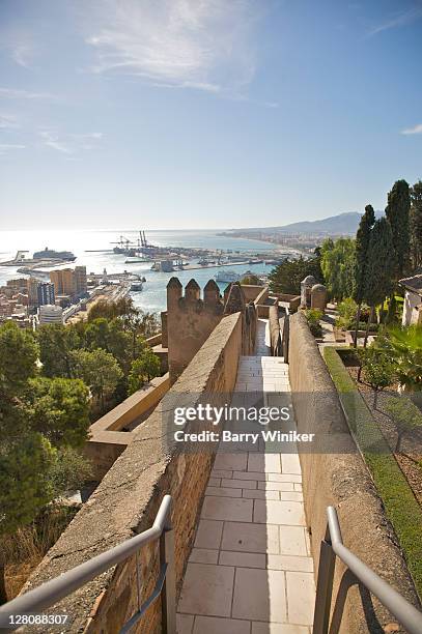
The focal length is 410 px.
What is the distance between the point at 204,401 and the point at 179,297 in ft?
22.0

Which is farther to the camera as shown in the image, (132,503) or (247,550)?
(247,550)

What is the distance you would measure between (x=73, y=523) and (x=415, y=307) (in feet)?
53.0

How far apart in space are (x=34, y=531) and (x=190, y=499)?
7.51 m

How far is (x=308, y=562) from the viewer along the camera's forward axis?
131 inches

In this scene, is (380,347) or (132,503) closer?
(132,503)

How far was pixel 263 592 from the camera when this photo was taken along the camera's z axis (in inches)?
119

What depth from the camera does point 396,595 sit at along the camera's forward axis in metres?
1.13

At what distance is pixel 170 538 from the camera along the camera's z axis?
2195 mm

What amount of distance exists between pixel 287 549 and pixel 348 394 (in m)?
7.46

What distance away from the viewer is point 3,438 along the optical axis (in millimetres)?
8555

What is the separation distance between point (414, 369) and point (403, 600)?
8455 mm

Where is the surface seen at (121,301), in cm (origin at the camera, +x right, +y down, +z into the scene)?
(-818, -138, 3728)

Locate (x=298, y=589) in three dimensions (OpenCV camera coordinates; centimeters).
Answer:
(65, 204, 304)

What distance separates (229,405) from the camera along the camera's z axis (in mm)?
6230

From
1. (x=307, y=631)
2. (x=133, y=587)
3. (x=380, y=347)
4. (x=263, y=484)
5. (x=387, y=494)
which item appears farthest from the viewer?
(x=380, y=347)

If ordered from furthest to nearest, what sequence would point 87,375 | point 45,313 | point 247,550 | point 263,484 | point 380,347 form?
point 45,313, point 87,375, point 380,347, point 263,484, point 247,550

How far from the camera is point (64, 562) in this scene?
1.90 m

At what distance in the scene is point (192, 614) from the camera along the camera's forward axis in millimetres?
2836

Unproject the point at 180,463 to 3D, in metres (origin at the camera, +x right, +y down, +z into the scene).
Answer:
(-0.22, 1.09, 3.01)

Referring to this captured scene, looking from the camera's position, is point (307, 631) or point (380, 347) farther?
point (380, 347)

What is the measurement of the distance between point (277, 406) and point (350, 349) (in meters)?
9.49

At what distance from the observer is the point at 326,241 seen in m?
38.7
